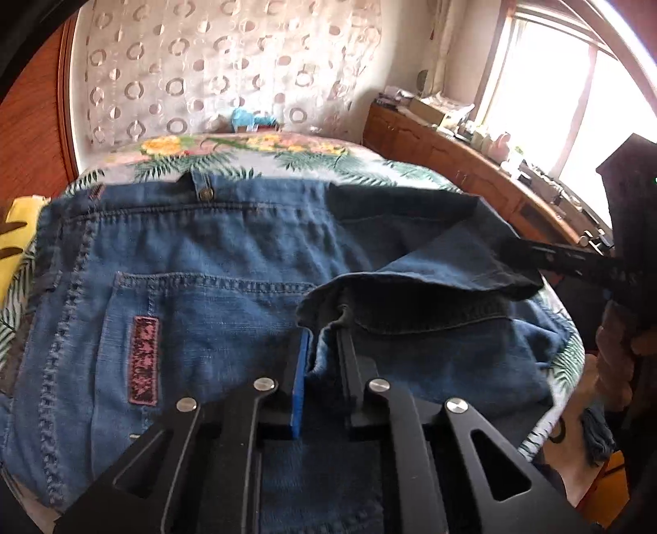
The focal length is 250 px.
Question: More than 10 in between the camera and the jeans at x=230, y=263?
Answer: no

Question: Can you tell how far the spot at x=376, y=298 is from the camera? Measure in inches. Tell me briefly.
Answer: The spot at x=376, y=298 sits 5.3 in from the camera.

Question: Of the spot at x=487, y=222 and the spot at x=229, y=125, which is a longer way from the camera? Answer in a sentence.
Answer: Of the spot at x=487, y=222 and the spot at x=229, y=125, the one with the larger depth is the spot at x=229, y=125.

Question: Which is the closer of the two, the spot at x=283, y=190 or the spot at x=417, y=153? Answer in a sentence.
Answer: Comparing the spot at x=283, y=190 with the spot at x=417, y=153, the nearer to the camera is the spot at x=283, y=190.

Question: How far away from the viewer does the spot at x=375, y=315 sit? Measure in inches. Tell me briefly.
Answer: The spot at x=375, y=315 is at a depth of 5.3 in.

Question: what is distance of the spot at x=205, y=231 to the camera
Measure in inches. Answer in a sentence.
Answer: The camera sees the spot at x=205, y=231 at a depth of 6.1 in.

